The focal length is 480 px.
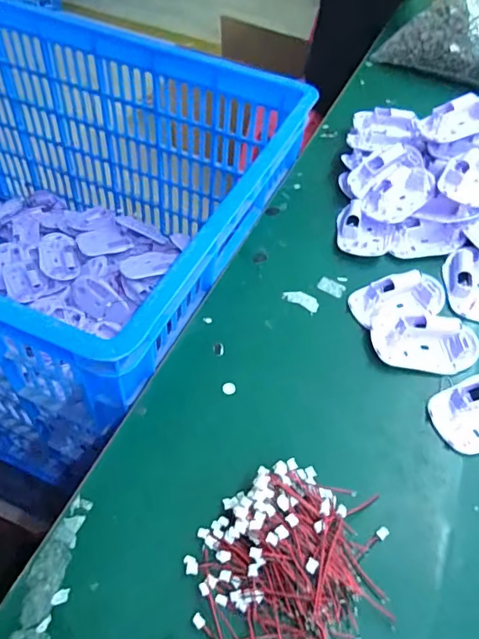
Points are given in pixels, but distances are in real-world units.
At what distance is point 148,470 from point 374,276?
0.289 metres

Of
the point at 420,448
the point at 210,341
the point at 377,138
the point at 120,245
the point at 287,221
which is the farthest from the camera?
the point at 120,245

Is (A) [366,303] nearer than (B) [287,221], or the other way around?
(A) [366,303]

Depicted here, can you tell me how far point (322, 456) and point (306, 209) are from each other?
11.91 inches

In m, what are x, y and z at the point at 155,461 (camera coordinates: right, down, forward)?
(-0.063, 0.107, 0.367)

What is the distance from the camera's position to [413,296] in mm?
473

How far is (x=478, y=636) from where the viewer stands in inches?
12.10

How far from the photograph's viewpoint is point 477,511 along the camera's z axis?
355mm

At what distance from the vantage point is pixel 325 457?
0.376 metres

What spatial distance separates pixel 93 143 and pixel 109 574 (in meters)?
0.693

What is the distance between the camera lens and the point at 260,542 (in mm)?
313

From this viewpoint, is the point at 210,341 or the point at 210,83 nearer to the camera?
the point at 210,341

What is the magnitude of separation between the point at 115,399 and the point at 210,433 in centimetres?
9.2

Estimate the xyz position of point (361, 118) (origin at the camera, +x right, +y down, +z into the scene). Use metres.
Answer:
(0.167, -0.275, 0.650)

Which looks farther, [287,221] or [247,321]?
[287,221]

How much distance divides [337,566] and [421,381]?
0.179 metres

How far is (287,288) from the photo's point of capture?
19.12 inches

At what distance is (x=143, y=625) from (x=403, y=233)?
0.431 metres

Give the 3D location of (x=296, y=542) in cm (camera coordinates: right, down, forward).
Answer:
(3.6, 14.0, 30.9)

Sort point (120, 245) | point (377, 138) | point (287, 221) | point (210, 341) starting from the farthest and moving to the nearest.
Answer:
point (120, 245) > point (377, 138) > point (287, 221) > point (210, 341)

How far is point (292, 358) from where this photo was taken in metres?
0.435

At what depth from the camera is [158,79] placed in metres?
0.668

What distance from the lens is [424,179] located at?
542 mm
